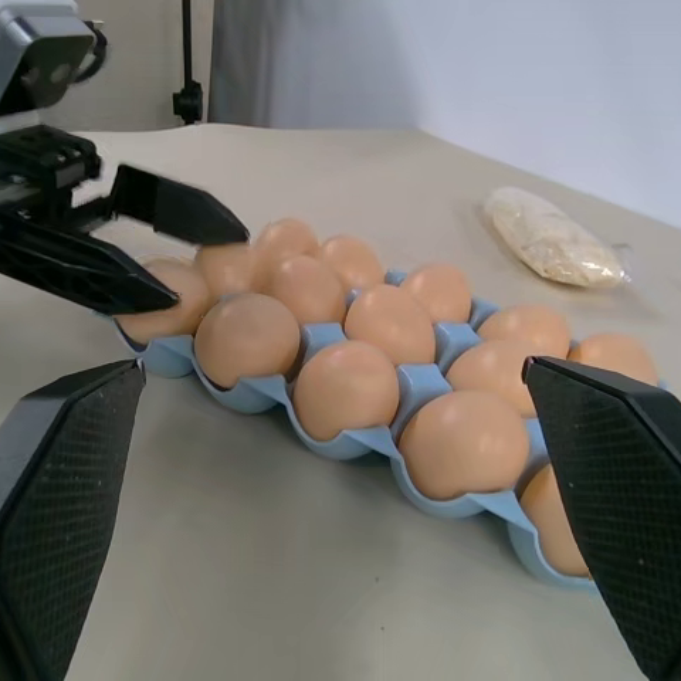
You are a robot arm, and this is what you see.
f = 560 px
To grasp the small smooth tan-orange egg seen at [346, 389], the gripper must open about 0.042m.
